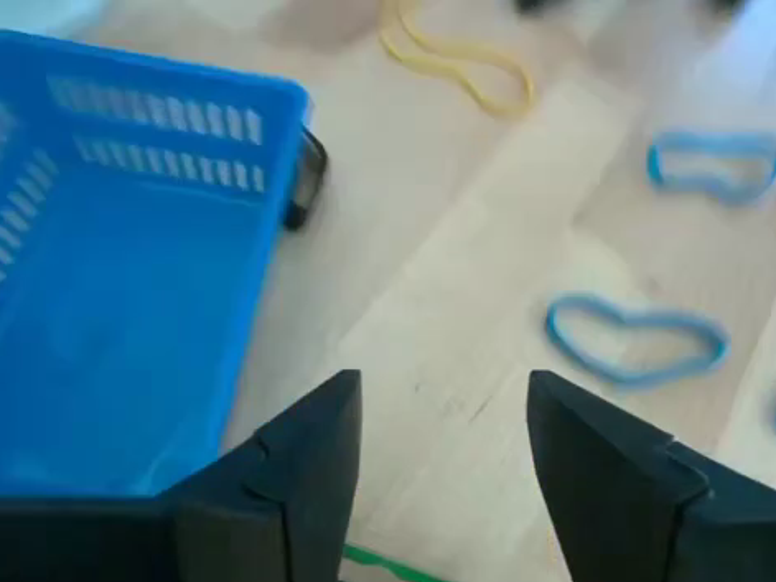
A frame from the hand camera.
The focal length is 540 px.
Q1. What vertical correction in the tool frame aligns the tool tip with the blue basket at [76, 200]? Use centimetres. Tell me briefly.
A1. Go 2.1 cm up.

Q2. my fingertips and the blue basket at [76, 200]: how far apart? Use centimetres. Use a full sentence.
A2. The blue basket at [76, 200] sits 18.6 cm from the gripper's fingertips.

